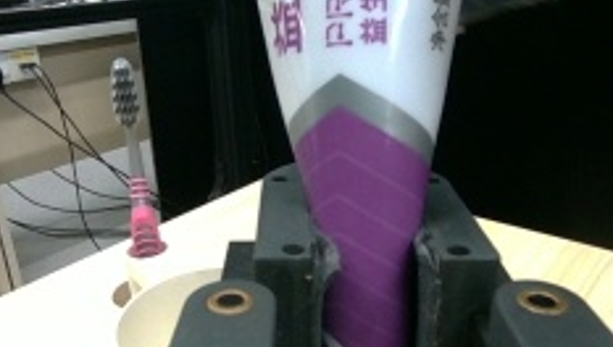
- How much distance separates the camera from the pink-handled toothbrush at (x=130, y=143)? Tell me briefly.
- 0.9 ft from the camera.
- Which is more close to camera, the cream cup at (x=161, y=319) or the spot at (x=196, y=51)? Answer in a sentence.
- The cream cup at (x=161, y=319) is nearer.
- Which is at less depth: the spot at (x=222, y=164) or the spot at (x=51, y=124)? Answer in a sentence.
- Pretty sure it's the spot at (x=222, y=164).
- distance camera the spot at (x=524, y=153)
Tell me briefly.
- Maybe 2.5 ft.
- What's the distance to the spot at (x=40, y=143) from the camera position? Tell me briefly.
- Somewhere near 5.1 ft.
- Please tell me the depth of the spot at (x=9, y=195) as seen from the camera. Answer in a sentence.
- It's about 7.1 ft away.
